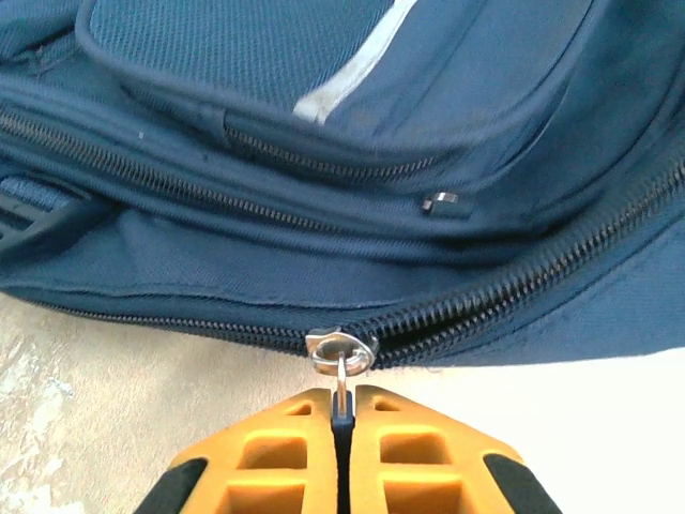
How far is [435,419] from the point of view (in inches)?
2.92

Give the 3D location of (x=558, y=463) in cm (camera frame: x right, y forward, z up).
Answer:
(7.3, 13.9, -6.9)

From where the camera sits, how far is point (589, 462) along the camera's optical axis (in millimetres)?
139

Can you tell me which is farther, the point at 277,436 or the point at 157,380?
the point at 157,380

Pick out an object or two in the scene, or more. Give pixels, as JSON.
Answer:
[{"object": "backpack", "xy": [268, 64]}]

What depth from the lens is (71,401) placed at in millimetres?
148

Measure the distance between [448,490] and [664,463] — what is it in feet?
0.418

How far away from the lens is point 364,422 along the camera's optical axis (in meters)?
0.074

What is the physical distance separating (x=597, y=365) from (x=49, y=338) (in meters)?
0.204

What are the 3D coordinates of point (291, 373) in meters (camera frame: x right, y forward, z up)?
(-0.017, 0.152, -0.042)

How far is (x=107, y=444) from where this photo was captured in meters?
0.142

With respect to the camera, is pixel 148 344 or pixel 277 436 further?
pixel 148 344

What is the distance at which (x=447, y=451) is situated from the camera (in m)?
0.065

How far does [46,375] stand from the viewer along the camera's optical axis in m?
0.152

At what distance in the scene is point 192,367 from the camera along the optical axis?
153 mm

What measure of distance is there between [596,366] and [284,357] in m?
0.114

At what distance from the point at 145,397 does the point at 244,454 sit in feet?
0.328
